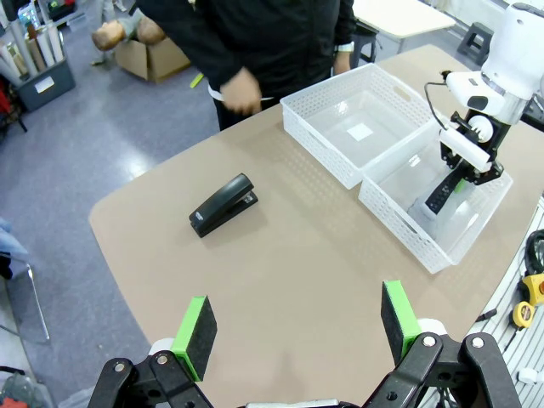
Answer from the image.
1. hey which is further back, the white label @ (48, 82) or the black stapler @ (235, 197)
the white label
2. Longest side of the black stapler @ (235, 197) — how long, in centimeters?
11.5 centimeters
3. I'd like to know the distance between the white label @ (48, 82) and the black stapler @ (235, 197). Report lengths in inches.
99.9 inches
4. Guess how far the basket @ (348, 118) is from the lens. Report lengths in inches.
25.8 inches
